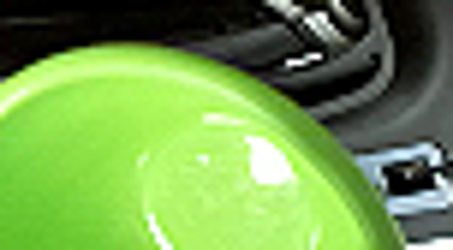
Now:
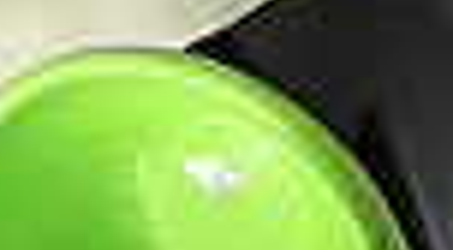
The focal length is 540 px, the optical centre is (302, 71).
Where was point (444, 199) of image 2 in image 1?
out of view
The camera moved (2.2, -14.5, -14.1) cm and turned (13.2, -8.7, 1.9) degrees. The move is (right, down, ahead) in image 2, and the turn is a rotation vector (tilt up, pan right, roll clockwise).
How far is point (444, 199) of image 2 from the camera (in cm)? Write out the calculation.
Match in image 1: out of view, so can't triangulate
Depth ≈ 53.0 cm
